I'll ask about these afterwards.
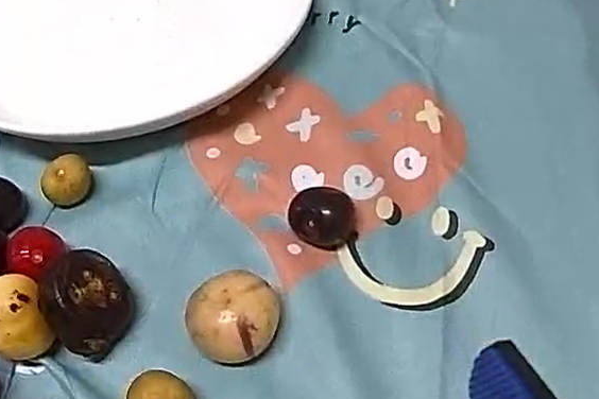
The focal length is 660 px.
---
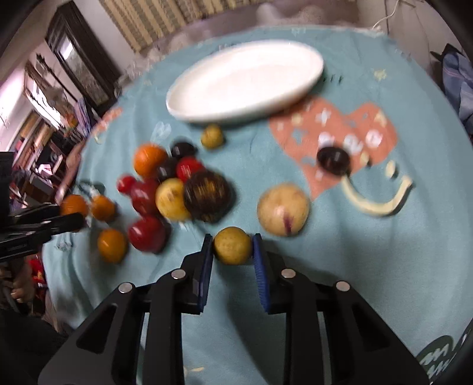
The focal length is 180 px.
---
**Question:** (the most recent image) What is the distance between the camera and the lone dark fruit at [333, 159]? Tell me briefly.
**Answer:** Maybe 138 millimetres.

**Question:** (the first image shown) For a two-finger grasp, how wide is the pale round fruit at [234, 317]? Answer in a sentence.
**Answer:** It measures about 42 millimetres.

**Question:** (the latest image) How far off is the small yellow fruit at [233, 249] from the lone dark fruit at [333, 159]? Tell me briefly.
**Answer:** 111 millimetres or so.

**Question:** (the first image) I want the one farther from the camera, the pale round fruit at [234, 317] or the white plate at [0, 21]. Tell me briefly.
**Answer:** Probably the white plate.

